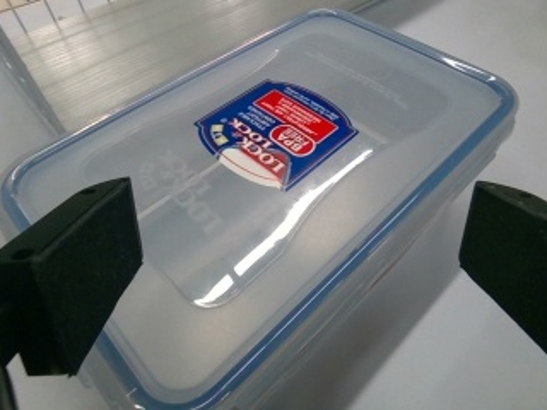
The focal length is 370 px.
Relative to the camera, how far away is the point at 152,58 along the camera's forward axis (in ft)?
0.912

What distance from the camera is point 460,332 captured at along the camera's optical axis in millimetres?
165

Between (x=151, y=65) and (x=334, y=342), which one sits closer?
(x=334, y=342)

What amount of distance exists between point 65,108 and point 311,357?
0.217m

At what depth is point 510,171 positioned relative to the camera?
8.84 inches

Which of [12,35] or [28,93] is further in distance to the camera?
[12,35]

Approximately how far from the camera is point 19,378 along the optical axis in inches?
6.16

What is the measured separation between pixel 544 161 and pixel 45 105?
0.312 meters

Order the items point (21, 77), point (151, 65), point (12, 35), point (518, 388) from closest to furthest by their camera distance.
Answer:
point (518, 388)
point (21, 77)
point (151, 65)
point (12, 35)

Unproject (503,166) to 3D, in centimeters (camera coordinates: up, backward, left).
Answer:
(2.4, -22.6, -14.1)

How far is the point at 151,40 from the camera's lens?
0.963ft

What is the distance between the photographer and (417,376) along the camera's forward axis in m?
0.154

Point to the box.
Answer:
(255, 222)

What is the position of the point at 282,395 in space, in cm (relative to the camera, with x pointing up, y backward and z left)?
(-7.8, -15.0, -0.4)

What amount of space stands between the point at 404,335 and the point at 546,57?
0.274 m

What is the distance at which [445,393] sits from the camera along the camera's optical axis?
15.0 centimetres

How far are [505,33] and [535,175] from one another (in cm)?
16.7

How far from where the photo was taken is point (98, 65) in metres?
0.274
